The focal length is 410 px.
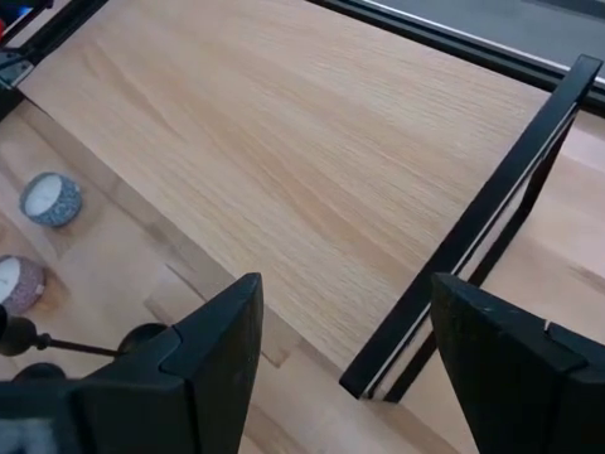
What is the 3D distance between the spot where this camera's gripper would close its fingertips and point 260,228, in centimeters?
14.5

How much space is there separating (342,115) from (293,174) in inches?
2.02

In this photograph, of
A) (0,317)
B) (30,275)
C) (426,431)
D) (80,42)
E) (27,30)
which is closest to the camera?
(0,317)

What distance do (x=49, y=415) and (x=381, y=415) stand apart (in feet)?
1.074

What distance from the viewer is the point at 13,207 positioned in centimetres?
53.2

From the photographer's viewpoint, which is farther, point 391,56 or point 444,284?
point 391,56

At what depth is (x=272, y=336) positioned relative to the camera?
37.2 centimetres

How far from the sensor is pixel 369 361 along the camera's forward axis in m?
0.168

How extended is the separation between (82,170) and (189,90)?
0.938ft

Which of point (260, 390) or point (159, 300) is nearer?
point (260, 390)

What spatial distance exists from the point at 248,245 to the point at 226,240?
0.016 m

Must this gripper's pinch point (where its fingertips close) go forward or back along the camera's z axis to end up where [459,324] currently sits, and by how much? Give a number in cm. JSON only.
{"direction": "back", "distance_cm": 2.0}

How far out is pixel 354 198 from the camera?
9.33 inches

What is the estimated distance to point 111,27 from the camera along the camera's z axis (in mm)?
377

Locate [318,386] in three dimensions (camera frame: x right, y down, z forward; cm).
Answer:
(1.3, 13.3, 34.3)

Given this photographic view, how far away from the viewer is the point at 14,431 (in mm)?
35

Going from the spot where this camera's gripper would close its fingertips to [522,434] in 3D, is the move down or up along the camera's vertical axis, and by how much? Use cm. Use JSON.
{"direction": "down", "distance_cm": 1.8}

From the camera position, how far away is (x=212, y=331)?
73 millimetres

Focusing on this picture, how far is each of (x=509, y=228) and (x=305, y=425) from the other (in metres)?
0.237

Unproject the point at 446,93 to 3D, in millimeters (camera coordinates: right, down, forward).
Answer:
(89, -82, 248)

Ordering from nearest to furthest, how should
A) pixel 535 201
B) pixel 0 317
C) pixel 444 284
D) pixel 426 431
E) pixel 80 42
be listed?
pixel 444 284, pixel 0 317, pixel 426 431, pixel 535 201, pixel 80 42

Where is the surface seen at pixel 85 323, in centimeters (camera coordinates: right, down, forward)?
(-22.6, 10.0, 43.2)

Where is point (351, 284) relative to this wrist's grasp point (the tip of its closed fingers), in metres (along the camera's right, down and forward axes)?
(0.011, 0.012, 0.108)

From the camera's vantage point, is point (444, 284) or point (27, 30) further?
point (27, 30)

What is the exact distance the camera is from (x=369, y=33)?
0.952 ft

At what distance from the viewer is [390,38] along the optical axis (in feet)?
0.925

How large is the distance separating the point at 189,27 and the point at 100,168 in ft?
0.824
